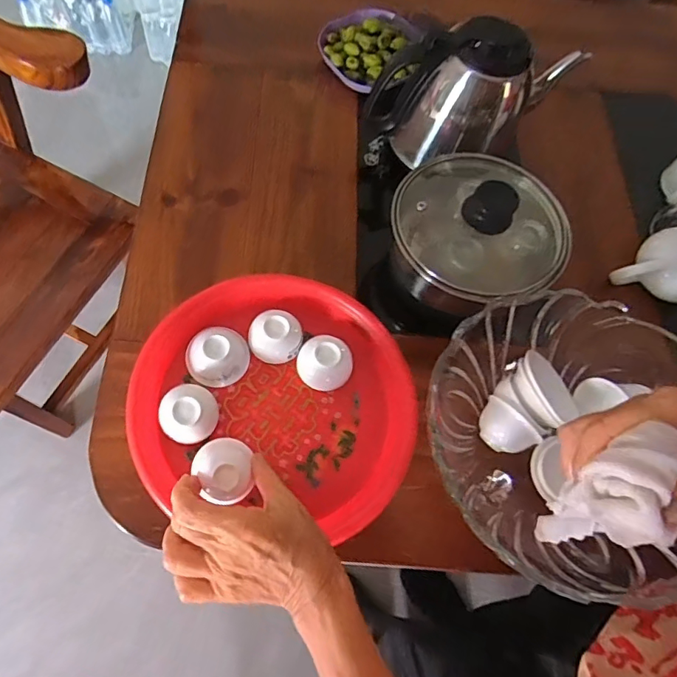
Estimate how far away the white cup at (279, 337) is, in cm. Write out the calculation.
Endpoints: (247, 337), (303, 337)
True size: about 5.5 cm
Apparent size = 303 - 247 = 56 px
Focal length: about 490 px
Distance from the camera = focal length * true size / apparent size = 490 * 5.5 / 56 = 48.1 cm
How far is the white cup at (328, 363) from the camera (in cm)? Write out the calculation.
Endpoints: (295, 363), (353, 363)
True size: about 5.6 cm
Apparent size = 353 - 295 = 58 px
Distance from the camera = focal length * true size / apparent size = 490 * 5.6 / 58 = 47.3 cm
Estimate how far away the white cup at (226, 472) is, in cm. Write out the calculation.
Endpoints: (222, 437), (223, 506)
True size: about 5.5 cm
Apparent size = sqrt((223 - 222)^2 + (506 - 437)^2) = 69 px
Distance from the camera = focal length * true size / apparent size = 490 * 5.5 / 69 = 39.1 cm
